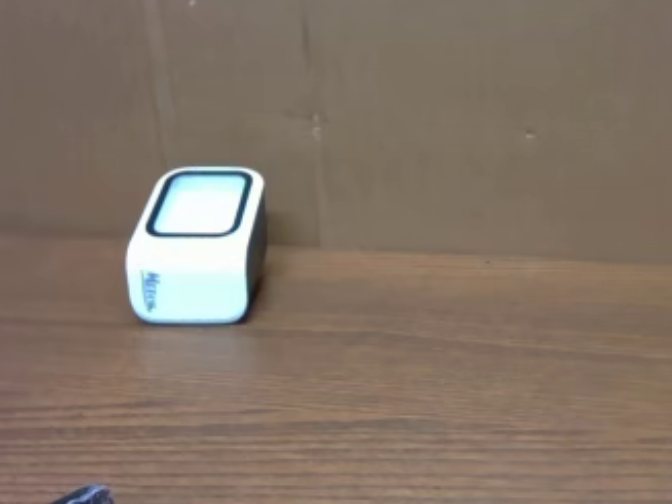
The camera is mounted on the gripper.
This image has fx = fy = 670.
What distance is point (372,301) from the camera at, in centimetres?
54.9

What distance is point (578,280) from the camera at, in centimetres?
56.3

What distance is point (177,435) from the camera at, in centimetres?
40.8

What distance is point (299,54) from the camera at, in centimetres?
59.5

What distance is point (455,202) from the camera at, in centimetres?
61.3

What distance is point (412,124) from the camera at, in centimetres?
59.4

